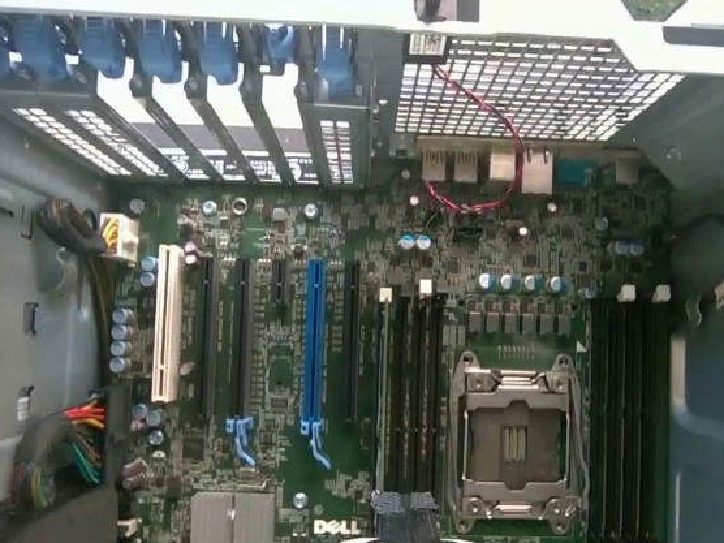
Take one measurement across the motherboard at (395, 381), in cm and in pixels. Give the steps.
Physical span ≈ 26.6 cm
Edge pixels: (133, 396), (590, 370)
Apparent span = sqrt((590 - 133)^2 + (396 - 370)^2) = 458 px
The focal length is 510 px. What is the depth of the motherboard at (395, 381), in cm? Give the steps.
Depth = focal length * physical span / apparent span = 510 * 26.6 / 458 = 29.6 cm
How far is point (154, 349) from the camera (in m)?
0.280
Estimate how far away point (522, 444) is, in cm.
29.6
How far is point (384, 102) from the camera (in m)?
0.232
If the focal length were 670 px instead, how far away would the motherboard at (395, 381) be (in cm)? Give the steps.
Depth = focal length * physical span / apparent span = 670 * 26.6 / 458 = 38.9 cm
